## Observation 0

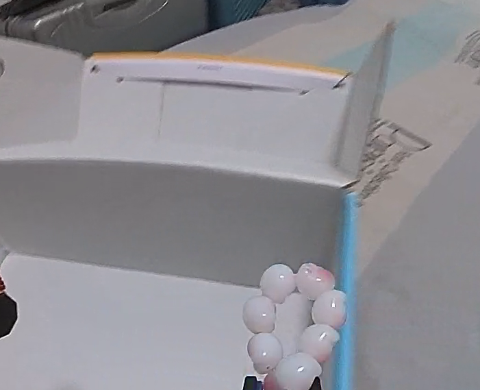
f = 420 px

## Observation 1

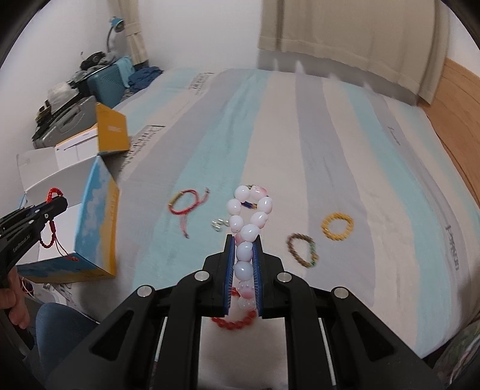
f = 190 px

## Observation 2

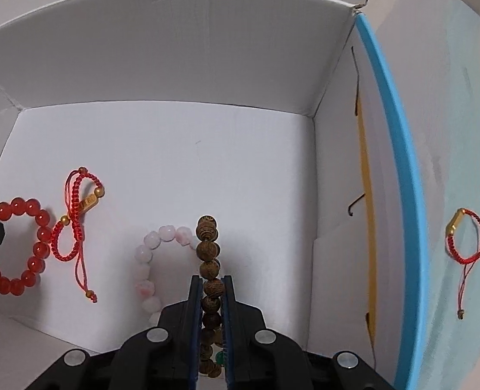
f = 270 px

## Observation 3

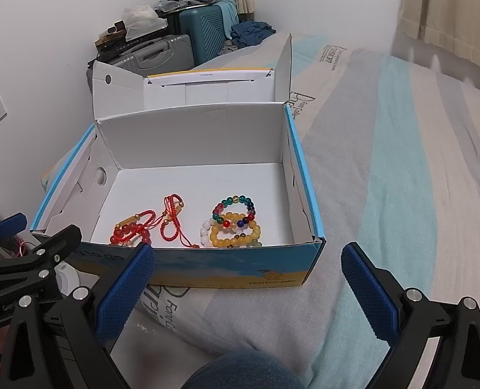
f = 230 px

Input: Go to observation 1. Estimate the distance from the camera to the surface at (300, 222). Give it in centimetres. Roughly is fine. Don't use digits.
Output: thirty-four centimetres
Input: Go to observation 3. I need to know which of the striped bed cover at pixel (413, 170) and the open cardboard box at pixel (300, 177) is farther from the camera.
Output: the striped bed cover
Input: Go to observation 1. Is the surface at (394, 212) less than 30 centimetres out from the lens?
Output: no
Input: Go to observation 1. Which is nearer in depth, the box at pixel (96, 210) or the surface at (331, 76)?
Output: the box at pixel (96, 210)
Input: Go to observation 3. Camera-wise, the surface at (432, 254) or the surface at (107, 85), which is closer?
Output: the surface at (432, 254)
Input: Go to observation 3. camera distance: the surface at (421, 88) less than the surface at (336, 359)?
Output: no
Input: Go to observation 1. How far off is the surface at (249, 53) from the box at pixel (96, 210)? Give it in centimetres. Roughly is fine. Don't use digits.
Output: one hundred seventeen centimetres
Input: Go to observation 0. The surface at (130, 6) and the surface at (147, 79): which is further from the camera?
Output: the surface at (130, 6)
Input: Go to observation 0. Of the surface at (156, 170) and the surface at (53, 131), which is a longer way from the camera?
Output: the surface at (53, 131)
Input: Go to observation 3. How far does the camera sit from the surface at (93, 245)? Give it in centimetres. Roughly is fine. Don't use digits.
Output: nineteen centimetres
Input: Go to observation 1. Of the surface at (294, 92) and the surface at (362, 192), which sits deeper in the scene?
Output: the surface at (294, 92)
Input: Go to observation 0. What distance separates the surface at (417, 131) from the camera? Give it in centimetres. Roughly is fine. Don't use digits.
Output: fifty-seven centimetres
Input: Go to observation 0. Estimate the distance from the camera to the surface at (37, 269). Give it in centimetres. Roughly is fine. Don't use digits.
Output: thirty-eight centimetres
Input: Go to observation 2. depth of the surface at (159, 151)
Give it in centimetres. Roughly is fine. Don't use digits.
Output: twenty-one centimetres
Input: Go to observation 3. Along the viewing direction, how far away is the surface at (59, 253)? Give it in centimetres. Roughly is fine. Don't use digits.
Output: twelve centimetres
